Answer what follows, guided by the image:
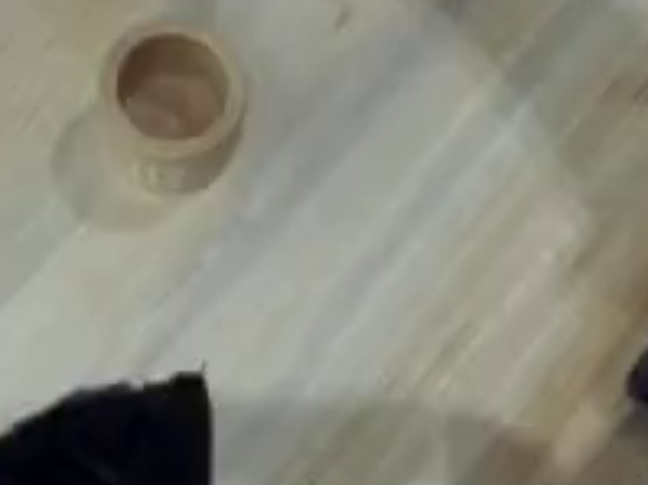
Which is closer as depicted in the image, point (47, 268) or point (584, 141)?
point (47, 268)

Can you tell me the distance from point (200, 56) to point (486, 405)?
0.626 feet

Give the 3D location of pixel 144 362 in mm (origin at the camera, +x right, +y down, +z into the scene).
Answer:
(-76, 51, 496)

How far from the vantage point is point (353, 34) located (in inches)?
21.21

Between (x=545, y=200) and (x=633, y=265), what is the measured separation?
48 millimetres

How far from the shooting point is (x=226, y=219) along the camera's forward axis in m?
0.514

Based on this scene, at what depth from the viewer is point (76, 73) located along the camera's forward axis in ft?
1.695

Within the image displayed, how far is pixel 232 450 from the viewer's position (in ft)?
1.618

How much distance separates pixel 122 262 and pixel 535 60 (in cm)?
20.6

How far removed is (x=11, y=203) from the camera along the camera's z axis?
1.643 feet

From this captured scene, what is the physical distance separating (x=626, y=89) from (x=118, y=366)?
258 millimetres

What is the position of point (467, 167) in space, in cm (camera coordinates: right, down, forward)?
(6.2, -3.2, 53.4)

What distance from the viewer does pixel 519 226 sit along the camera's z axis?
533mm

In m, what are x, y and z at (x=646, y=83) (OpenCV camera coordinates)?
(0.143, -0.071, 0.554)

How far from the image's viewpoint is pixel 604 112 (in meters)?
0.549

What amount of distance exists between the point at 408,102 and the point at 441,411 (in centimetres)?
13.7

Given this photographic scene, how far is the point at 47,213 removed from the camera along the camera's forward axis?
50.2cm

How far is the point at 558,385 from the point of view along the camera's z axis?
521 millimetres

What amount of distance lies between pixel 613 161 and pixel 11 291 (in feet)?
0.889
